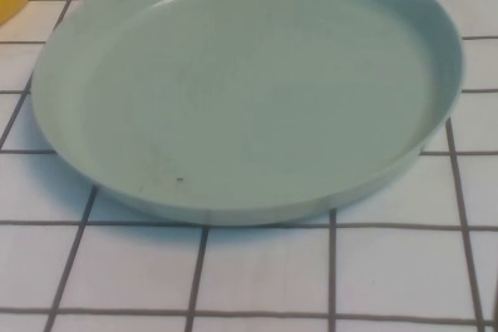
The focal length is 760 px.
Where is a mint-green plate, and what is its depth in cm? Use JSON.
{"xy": [236, 85], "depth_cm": 36.8}
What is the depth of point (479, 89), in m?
0.36
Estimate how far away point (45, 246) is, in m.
0.31
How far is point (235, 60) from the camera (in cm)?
38.3
